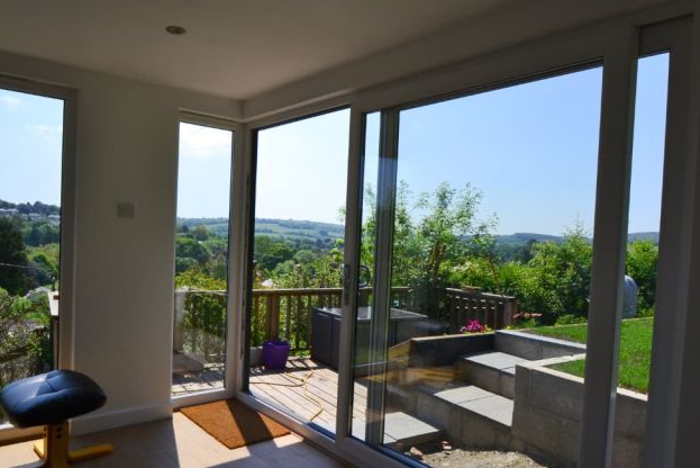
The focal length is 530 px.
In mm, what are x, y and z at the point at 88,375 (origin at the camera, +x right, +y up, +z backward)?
(-1720, -927, -3352)

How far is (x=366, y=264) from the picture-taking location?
3.06 m

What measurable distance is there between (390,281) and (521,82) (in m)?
1.21

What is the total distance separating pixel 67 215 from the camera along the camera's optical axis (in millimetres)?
3293

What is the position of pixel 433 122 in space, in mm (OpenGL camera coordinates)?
(420, 566, -2716)

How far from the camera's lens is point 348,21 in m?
2.43

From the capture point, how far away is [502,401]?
237cm

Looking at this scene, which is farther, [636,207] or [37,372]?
[37,372]

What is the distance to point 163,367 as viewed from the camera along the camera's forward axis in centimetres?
369

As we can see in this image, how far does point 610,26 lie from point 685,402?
1.33 metres

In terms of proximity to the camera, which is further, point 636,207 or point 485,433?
point 485,433

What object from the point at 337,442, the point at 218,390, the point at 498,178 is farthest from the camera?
the point at 218,390

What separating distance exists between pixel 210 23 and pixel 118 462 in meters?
2.44

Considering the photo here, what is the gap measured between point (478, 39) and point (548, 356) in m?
1.41

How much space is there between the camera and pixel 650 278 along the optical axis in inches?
75.8

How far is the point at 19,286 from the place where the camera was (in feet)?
10.4

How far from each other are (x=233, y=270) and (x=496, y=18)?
105 inches

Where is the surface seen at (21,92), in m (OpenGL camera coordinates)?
(-2.00, 0.86, -3.15)

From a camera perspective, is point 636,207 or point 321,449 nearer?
point 636,207

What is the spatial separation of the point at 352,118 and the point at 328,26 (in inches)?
28.0

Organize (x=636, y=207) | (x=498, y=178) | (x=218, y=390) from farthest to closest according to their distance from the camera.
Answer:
(x=218, y=390) > (x=498, y=178) > (x=636, y=207)

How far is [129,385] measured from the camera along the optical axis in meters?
3.53

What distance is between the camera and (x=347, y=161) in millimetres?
3207
